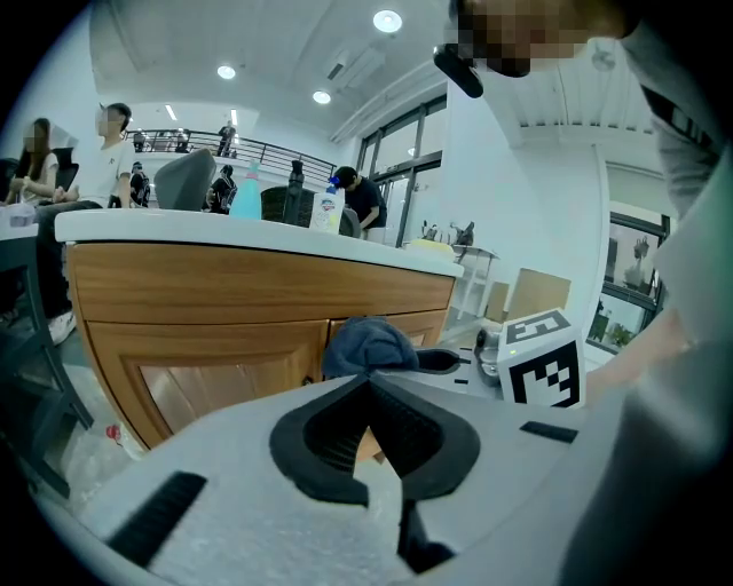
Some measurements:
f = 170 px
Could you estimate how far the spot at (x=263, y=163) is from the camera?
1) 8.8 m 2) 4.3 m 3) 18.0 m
2)
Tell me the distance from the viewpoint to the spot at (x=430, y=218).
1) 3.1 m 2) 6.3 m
1)
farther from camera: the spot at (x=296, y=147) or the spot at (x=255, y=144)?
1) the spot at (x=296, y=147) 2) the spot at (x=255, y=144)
1)
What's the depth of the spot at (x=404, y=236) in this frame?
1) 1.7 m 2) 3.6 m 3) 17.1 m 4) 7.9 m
2)
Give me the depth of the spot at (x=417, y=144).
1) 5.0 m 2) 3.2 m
2)
